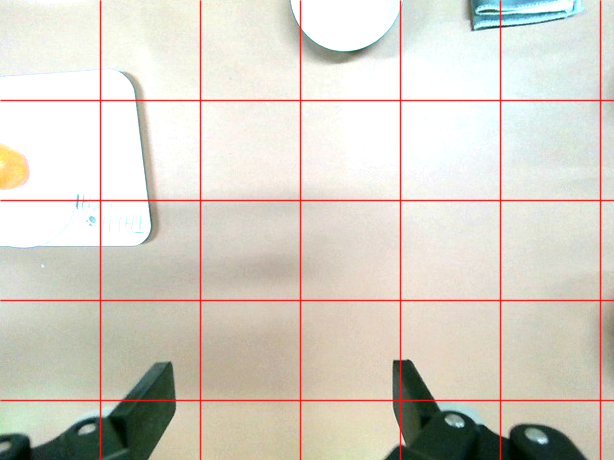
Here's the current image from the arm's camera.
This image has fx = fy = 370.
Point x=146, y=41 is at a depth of 53.4 centimeters.
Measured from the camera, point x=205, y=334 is 62.2 centimeters away.
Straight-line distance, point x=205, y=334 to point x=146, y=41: 46.3 centimeters.
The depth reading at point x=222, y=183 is 56.3 centimeters.
